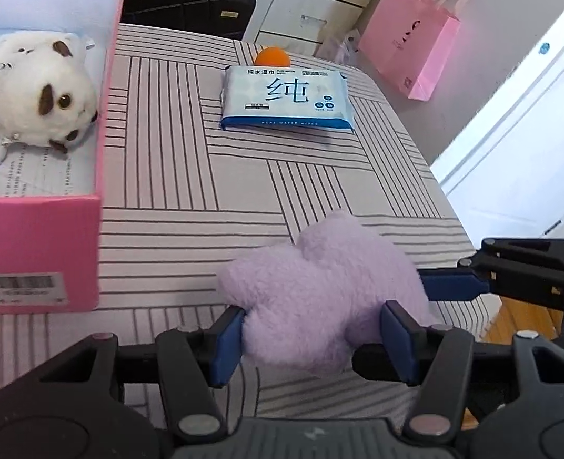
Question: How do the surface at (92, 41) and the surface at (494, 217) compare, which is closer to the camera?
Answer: The surface at (92, 41) sits closer.

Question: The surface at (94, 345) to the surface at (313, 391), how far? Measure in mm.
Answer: Roughly 180 mm in a straight line.

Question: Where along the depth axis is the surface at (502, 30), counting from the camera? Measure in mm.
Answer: I'd say 758 mm.

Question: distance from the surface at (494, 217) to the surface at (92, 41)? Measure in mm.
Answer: Approximately 1367 mm.

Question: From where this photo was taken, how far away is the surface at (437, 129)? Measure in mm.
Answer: I'd estimate 978 mm.

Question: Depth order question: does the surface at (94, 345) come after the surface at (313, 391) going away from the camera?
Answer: no

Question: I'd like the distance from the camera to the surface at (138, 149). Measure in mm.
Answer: I'd estimate 295 mm.

